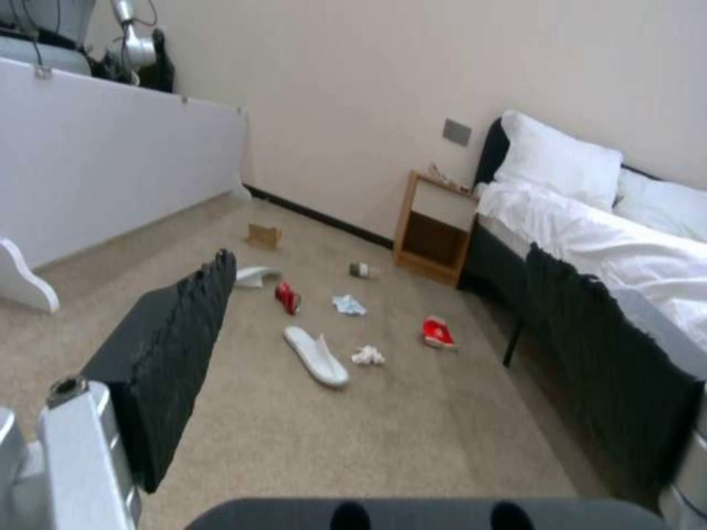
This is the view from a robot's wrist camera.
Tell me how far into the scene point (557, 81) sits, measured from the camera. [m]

Point (557, 81) sits about 2.260 metres away.

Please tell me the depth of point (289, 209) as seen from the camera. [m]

Around 2.510 metres.

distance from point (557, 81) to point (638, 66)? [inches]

Best guess: 19.0 inches.

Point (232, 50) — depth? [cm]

I'd estimate 229.7 centimetres.

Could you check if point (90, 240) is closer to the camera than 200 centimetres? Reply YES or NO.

YES

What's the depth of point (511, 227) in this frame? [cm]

Maybe 165.5 centimetres.

